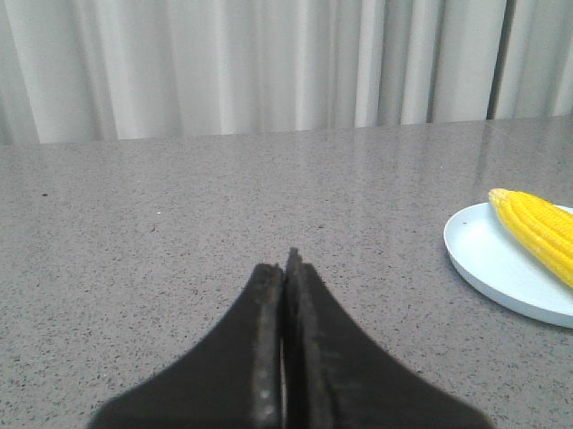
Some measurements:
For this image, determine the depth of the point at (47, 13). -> 65.7 centimetres
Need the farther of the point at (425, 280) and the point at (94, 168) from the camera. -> The point at (94, 168)
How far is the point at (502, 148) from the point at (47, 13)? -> 71.6 centimetres
